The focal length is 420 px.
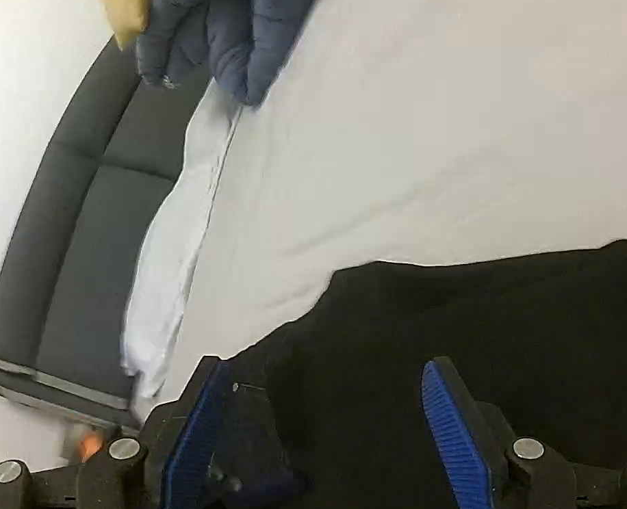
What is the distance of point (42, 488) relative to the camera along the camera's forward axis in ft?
0.22

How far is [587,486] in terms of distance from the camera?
0.209ft

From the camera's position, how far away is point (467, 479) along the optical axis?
0.07m

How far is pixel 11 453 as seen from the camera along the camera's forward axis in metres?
1.34

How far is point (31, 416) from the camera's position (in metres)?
1.42

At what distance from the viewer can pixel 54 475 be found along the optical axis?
0.07 m

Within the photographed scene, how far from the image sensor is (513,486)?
6.7 cm

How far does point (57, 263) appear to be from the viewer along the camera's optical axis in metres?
1.50

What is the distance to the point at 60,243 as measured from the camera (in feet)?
4.93

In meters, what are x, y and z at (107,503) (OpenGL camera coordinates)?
(-0.037, -0.042, -0.058)
